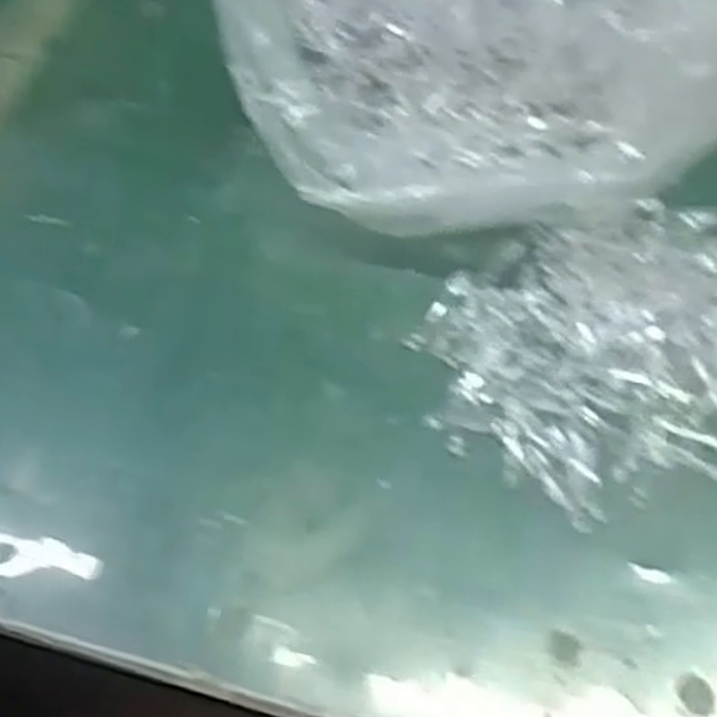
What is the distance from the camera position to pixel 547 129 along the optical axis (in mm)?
432

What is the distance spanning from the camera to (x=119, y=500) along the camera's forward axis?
0.351m

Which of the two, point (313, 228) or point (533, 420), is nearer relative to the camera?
point (533, 420)

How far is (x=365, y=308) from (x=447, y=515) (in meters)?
0.089

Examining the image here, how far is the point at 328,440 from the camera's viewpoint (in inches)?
14.22

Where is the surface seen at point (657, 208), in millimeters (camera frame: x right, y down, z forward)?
(123, -62, 409)

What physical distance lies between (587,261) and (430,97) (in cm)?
11.1

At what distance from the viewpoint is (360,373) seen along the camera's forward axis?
37.7cm

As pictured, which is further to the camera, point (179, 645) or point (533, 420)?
point (533, 420)

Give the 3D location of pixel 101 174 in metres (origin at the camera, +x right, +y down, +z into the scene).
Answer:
(-0.116, -0.082, 0.437)

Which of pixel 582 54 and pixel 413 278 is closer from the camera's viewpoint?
pixel 413 278

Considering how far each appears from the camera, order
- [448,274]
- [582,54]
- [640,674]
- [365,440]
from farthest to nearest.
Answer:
1. [582,54]
2. [448,274]
3. [365,440]
4. [640,674]

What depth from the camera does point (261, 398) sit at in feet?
1.210

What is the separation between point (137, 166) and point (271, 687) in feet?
0.784

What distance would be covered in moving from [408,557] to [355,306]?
0.102 metres

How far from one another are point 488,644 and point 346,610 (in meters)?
0.047

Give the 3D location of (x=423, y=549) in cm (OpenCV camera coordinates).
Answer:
(2.2, 6.5, 34.6)

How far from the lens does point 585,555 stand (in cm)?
34.1

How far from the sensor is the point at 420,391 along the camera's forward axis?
1.227 feet

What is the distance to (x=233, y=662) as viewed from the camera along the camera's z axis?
323mm

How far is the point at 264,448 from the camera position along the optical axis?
357mm

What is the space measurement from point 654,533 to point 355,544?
101mm

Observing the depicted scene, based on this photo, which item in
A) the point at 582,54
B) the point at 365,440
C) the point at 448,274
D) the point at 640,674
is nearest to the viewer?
the point at 640,674
